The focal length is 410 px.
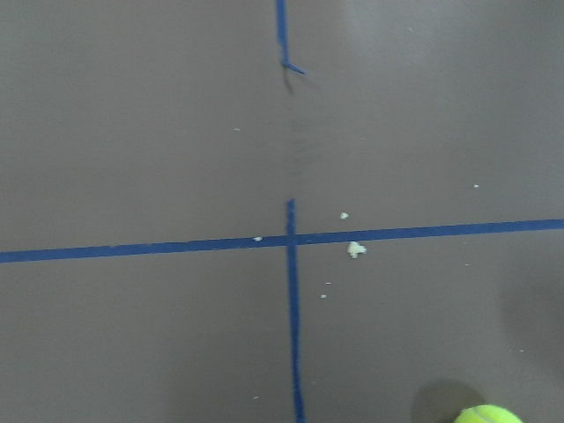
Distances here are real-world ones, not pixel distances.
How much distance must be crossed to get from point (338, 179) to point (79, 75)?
27.3 centimetres

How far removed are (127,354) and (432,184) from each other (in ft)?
1.091

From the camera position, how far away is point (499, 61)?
42.4 cm

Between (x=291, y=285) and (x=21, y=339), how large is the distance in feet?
0.823

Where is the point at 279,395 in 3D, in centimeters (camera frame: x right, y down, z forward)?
(-0.2, 16.8, 37.7)

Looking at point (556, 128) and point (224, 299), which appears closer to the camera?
point (224, 299)

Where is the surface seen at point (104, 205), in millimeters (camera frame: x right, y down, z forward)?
(-168, -7, 388)

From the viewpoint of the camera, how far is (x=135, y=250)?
0.385 m

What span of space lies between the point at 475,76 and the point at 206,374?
398mm

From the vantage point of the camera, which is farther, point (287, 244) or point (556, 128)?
point (556, 128)

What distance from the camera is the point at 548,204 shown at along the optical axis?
0.411 metres

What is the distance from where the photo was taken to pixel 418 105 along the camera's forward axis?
0.415 m

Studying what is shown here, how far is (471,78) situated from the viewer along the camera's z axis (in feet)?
1.380

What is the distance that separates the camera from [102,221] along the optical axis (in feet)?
1.266

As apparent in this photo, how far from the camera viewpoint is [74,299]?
0.377 m

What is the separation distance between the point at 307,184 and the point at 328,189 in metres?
0.020

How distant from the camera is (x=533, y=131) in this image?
41.8 cm

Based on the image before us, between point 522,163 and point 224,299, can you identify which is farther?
point 522,163

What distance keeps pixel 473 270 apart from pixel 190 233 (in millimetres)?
277

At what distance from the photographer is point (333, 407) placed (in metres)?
0.378

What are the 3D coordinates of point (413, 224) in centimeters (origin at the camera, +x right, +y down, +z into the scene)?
(12.9, 1.1, 40.1)
